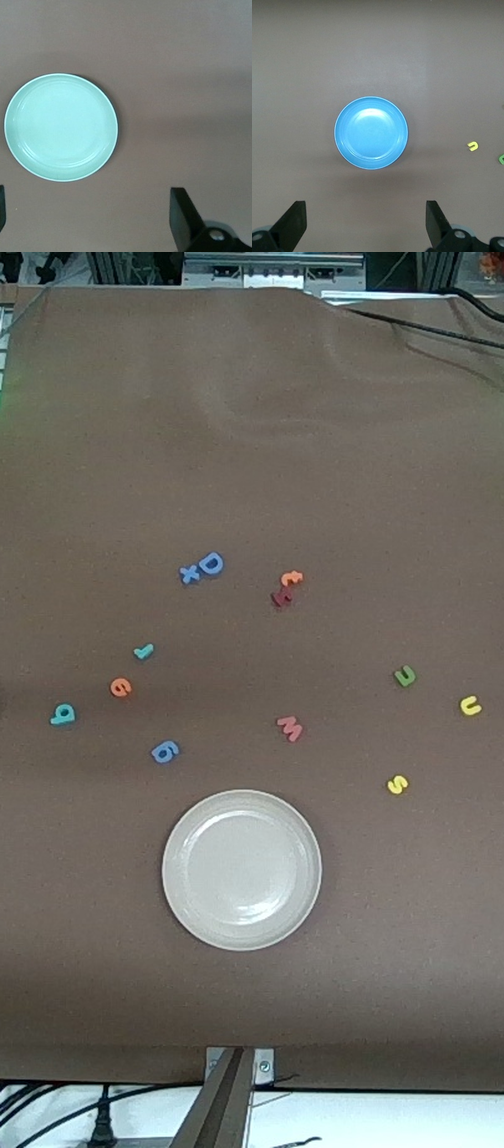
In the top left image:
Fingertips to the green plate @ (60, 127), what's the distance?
Approx. 36.0 centimeters.
